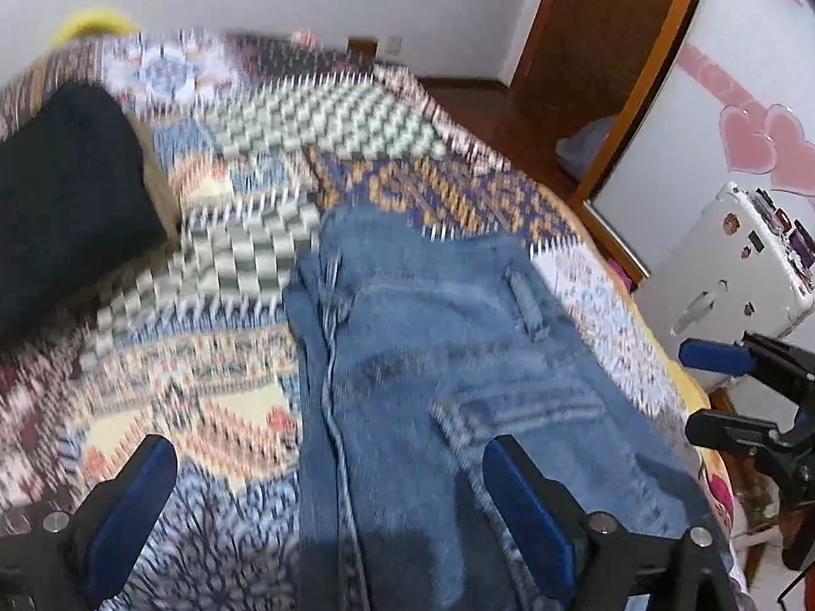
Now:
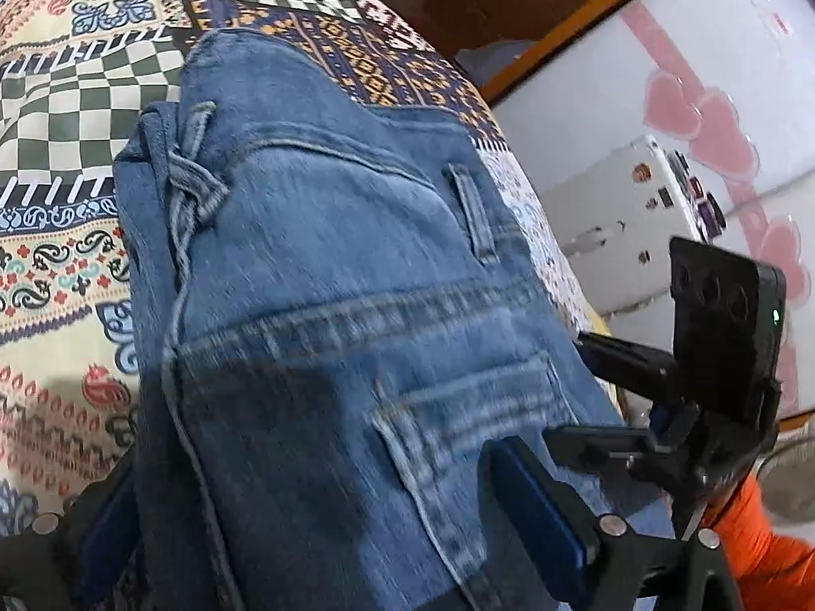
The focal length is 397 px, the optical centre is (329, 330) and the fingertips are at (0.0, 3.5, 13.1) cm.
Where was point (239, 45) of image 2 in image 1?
[351, 216]
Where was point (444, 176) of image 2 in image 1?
[502, 280]
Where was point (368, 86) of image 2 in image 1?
[456, 213]
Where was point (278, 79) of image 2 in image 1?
[375, 238]
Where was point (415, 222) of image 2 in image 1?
[462, 312]
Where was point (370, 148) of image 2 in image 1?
[433, 275]
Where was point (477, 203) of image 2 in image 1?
[528, 294]
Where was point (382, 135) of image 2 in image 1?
[449, 261]
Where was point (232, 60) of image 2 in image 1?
[348, 227]
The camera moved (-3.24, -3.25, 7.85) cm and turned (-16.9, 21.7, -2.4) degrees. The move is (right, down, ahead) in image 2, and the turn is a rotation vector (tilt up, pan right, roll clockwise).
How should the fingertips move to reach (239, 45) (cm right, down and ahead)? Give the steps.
In image 1: (351, 216)
Lens distortion: too large to triangulate
Depth by eye ≈ 11.3 cm
Right of the camera ≈ -3.2 cm
Down from the camera ≈ -10.2 cm
Offset = (right, down, depth) - fingertips = (-3.2, -10.2, 11.3) - (0.0, 3.5, 13.1) = (-3.2, -13.7, -1.8) cm
Between the fingers? no
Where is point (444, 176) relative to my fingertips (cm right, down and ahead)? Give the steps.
In image 1: (502, 280)
Lens distortion: too large to triangulate
Depth by eye ≈ 16.4 cm
Right of the camera ≈ 5.2 cm
Down from the camera ≈ -6.9 cm
Offset = (right, down, depth) - fingertips = (5.2, -6.9, 16.4) - (0.0, 3.5, 13.1) = (5.2, -10.4, 3.3) cm
Between the fingers? no
